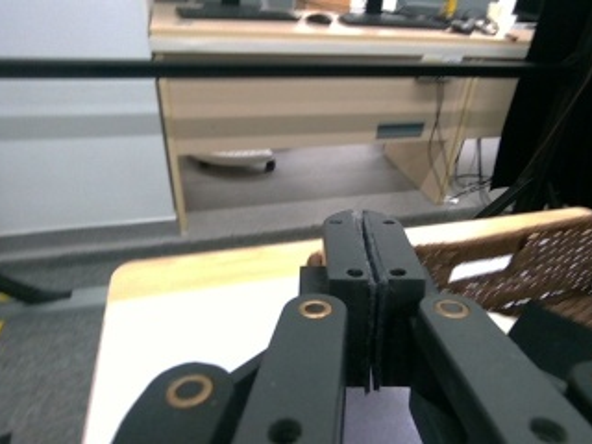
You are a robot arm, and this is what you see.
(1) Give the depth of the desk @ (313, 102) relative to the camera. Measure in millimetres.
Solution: ~1481 millimetres
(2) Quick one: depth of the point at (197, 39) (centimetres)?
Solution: ~125.1 centimetres
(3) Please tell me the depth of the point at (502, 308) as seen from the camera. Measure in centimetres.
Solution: ~43.3 centimetres
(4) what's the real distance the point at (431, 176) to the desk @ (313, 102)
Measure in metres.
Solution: ~0.717 metres
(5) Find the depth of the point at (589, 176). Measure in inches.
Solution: ~58.0 inches
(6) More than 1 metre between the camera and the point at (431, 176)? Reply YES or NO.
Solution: YES
